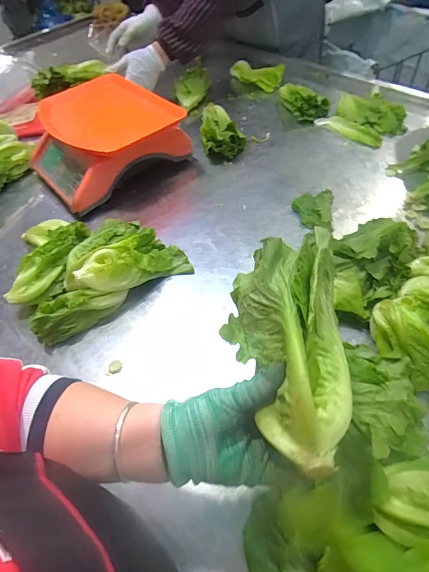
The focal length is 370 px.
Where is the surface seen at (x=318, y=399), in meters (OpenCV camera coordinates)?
(0.079, 0.085, 0.279)

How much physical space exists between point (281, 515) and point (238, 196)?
22.33 inches

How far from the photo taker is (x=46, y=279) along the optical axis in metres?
0.605

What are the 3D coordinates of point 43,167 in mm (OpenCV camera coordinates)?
(-385, -265, 831)

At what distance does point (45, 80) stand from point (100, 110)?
0.233m

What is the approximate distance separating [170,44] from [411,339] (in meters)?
0.896

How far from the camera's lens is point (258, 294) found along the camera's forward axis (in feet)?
1.081

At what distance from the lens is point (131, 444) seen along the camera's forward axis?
30.2 centimetres

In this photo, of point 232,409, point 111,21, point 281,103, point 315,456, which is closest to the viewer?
point 315,456

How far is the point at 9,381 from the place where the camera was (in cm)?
32.4

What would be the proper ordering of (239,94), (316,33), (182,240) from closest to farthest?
(182,240) < (239,94) < (316,33)

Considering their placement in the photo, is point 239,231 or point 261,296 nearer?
point 261,296

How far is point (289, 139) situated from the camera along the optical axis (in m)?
0.872

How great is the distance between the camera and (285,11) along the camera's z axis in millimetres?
1120

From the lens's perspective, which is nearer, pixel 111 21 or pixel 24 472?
pixel 24 472

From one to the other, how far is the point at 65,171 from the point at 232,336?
0.608 m

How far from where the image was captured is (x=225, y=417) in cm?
29.3

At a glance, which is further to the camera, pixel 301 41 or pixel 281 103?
pixel 301 41

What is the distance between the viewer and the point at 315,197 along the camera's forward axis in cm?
70.5

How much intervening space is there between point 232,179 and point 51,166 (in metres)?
0.401

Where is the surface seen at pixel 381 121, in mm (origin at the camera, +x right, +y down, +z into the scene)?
(396, -391, 878)

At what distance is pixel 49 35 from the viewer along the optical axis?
144.1 centimetres

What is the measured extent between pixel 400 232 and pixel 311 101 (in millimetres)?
497
